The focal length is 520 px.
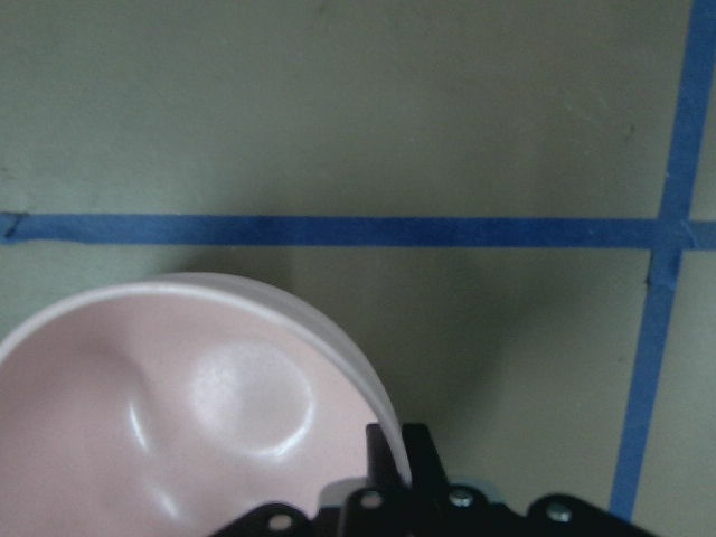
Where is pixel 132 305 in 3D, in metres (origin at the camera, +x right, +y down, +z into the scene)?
(-0.064, 0.010, 0.147)

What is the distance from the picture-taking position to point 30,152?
0.16 metres

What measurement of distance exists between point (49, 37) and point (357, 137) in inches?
3.71

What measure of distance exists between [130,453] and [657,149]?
19.2cm

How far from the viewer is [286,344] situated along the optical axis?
0.17m

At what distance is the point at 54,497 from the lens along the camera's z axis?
147mm

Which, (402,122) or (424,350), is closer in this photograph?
(402,122)

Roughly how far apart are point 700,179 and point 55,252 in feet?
0.68

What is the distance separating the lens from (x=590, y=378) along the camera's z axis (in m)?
0.18

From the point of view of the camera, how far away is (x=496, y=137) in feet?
0.52

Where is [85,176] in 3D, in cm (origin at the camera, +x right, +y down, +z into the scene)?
(-8.6, -2.9, 16.2)

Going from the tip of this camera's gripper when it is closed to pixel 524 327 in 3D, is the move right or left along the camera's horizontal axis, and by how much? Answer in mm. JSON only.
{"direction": "right", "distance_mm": 43}

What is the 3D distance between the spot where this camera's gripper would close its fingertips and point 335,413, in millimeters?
25

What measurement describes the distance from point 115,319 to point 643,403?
17.7 cm

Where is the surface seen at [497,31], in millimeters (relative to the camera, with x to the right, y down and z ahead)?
(40, -69, 150)

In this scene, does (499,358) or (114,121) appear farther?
(499,358)

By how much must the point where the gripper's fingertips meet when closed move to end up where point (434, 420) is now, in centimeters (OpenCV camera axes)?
(1.5, -0.4, 2.5)

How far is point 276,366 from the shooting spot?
173 millimetres

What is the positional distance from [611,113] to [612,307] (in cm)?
6.3

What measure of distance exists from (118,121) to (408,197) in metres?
0.09

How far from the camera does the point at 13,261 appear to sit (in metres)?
0.17

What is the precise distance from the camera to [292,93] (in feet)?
0.51

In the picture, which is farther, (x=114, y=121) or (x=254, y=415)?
(x=254, y=415)

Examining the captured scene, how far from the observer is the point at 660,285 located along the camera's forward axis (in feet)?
0.56

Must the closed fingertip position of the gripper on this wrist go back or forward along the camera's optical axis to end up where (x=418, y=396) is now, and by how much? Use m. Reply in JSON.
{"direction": "forward", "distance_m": 0.022}
